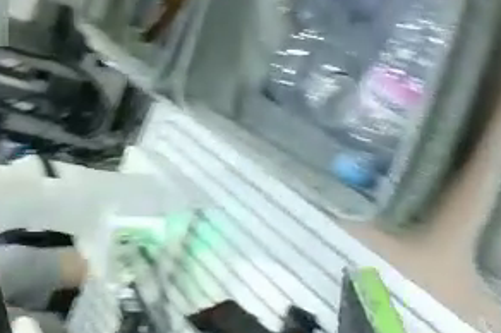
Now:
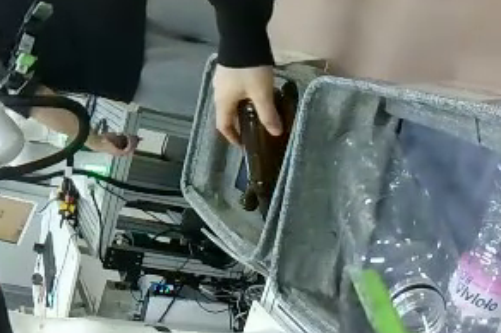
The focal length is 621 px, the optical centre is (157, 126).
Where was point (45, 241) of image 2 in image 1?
out of view
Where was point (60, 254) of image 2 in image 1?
out of view
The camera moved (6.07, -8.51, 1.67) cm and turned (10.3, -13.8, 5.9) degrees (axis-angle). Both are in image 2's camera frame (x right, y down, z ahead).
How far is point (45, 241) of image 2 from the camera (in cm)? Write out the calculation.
Match in image 1: out of view, so can't triangulate
Estimated depth ≈ 297.8 cm
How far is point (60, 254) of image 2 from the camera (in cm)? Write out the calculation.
Match in image 1: out of view, so can't triangulate
Estimated depth ≈ 264.1 cm
